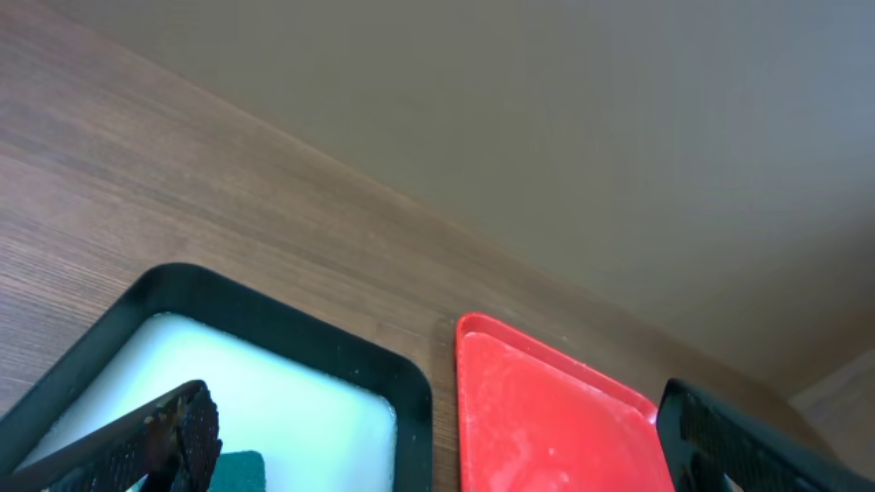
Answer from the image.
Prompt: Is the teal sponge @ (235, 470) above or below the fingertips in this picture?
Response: The teal sponge @ (235, 470) appears below the fingertips in the picture.

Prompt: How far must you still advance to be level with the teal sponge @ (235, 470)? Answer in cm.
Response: Estimated 6.6 cm.

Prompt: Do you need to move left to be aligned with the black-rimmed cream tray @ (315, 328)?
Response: yes

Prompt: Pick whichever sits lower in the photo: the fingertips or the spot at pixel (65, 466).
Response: In the photo, the spot at pixel (65, 466) appears lower than the fingertips.

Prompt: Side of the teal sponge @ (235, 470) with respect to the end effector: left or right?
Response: Pretty sure it's left.

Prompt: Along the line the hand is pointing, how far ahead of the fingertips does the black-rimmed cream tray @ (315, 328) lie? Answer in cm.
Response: Close to 16.2 cm.

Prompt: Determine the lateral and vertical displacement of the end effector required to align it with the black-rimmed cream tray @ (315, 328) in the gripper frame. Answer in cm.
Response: It's 7.8 cm to the left and 10.0 cm down.

